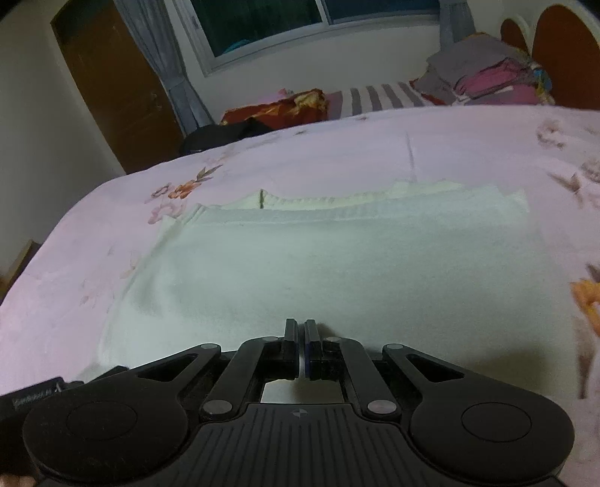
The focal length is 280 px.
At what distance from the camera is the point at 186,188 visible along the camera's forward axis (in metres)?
0.406

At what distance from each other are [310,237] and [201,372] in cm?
18.7

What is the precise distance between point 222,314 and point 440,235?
0.186 m

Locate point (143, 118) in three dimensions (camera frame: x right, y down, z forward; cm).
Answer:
(-126.0, -113.7, 178.2)

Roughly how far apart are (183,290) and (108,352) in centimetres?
10.6

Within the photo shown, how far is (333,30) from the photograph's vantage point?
1307 millimetres

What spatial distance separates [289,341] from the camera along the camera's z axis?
4.27 inches

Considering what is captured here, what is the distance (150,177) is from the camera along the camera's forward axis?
0.522 meters

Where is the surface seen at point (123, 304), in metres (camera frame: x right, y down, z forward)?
(-0.194, 0.049, 0.262)

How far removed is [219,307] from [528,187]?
32.2 centimetres

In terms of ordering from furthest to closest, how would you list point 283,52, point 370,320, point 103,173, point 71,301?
point 103,173, point 283,52, point 71,301, point 370,320

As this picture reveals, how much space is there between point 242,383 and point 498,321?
16.1 centimetres

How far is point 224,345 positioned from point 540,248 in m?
0.261

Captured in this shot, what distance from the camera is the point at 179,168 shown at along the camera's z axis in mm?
489

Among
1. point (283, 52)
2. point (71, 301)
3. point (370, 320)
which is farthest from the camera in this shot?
point (283, 52)

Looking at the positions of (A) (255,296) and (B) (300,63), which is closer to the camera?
(A) (255,296)

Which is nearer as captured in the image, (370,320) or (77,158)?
(370,320)

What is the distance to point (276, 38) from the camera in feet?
4.552

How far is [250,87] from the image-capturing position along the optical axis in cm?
162.9

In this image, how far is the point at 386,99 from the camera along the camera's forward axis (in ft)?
4.072

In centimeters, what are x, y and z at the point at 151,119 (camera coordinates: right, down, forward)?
(-117.0, -110.9, 178.4)

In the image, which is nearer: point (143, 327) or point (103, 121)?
point (143, 327)

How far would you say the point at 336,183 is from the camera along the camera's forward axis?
297 mm
